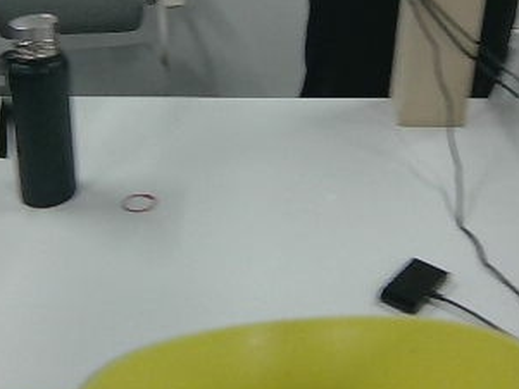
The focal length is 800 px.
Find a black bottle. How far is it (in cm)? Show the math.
Pixel: (43, 112)
Opposite edges: (32, 14), (48, 204)
Apparent size = sqrt((48 - 32)^2 + (204 - 14)^2) = 191 px
True size: about 20.5 cm
Distance from the camera = focal length * true size / apparent size = 800 * 20.5 / 191 = 85.9 cm
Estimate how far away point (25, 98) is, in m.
0.822
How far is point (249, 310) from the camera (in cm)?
72.0
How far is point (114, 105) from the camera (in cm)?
106.7
